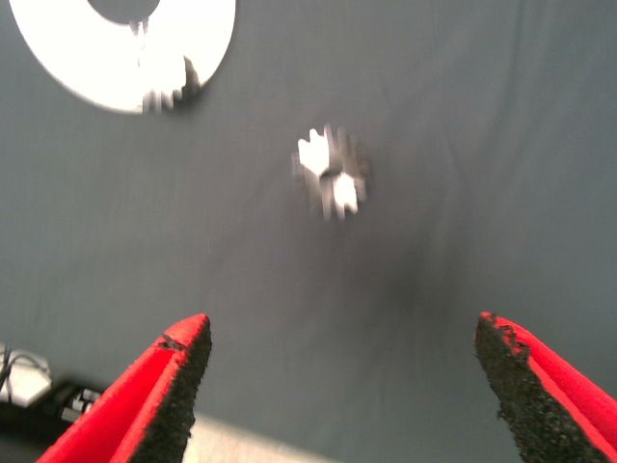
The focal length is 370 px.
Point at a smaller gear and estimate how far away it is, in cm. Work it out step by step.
Pixel: (329, 166)
Edge pixels: (312, 129), (352, 213)
Span in pixels = sqrt((352 - 312)^2 + (213 - 129)^2) = 93 px
Real span ≈ 6.9 cm
Distance from the camera = focal length * real span / span in pixels = 370 * 6.9 / 93 = 27.5 cm
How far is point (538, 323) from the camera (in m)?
0.306
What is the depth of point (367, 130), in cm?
26.0
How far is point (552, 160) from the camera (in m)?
0.274
